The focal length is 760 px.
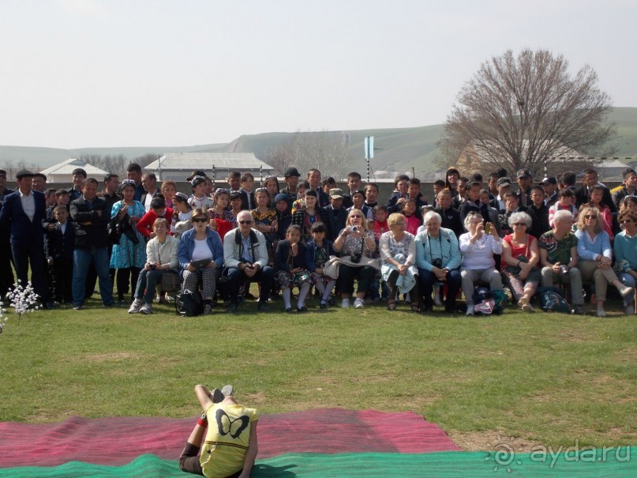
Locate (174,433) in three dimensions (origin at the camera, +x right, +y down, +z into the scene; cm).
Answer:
(-103, 138, 545)

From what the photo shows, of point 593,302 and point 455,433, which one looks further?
point 593,302

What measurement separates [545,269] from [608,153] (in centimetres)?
4068

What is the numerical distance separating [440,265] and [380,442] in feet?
18.1

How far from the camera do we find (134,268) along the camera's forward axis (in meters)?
11.4

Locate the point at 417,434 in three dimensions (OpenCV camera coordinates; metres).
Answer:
(0.71, 1.40, 5.48)

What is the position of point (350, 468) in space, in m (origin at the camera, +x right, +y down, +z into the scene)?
(0.20, 1.42, 4.74)

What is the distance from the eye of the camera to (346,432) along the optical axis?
17.9 ft

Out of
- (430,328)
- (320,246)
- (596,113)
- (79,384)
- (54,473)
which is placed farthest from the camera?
(596,113)

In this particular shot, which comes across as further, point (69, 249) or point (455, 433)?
point (69, 249)

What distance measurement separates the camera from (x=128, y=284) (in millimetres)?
11891

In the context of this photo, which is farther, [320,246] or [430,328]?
[320,246]

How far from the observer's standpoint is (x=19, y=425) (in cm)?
583

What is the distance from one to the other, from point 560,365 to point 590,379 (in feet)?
1.49

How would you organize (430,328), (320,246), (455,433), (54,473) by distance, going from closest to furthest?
(54,473) < (455,433) < (430,328) < (320,246)

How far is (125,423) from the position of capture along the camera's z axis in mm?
5805

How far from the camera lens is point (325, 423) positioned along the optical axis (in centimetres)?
568

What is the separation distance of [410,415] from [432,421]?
0.19 m

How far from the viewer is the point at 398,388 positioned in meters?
6.80

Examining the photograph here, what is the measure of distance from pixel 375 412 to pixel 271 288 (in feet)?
17.4

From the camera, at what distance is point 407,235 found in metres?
10.7

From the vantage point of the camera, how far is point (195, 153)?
67.1 meters

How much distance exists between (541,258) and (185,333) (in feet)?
16.3
